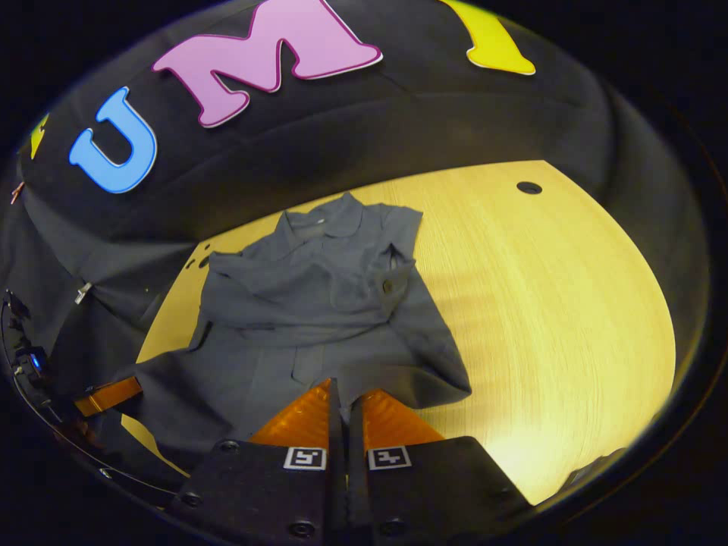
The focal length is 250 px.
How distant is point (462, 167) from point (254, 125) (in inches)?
18.18

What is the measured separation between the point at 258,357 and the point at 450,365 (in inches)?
9.92

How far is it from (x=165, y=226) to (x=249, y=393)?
674mm

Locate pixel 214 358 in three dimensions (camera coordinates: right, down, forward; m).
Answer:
(-0.246, 0.162, 0.325)

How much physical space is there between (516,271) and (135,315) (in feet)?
3.992

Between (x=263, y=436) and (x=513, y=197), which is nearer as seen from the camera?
(x=263, y=436)

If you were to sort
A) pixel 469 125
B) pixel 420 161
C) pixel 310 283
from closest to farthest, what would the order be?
1. pixel 310 283
2. pixel 469 125
3. pixel 420 161

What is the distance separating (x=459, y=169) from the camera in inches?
19.47

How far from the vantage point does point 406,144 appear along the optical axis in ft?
1.411

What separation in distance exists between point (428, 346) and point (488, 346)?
69 millimetres

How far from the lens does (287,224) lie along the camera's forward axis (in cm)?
52.1

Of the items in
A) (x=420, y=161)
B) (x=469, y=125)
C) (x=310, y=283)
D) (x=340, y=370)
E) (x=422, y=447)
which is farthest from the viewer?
(x=420, y=161)

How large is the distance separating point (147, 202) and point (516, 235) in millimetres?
861

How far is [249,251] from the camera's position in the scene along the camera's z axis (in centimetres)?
52.0

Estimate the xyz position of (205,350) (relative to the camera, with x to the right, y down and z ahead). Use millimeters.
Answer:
(-277, 157, 343)

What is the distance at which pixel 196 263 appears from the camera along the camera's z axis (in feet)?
2.056

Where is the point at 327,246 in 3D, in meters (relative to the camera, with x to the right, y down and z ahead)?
(-0.068, -0.057, 0.445)

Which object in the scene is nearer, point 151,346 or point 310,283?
point 310,283

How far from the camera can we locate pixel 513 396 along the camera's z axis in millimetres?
178

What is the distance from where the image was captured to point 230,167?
42.7 cm

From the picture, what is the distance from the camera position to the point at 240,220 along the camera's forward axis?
625mm

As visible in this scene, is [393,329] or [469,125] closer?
[393,329]

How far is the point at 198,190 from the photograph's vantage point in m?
0.471
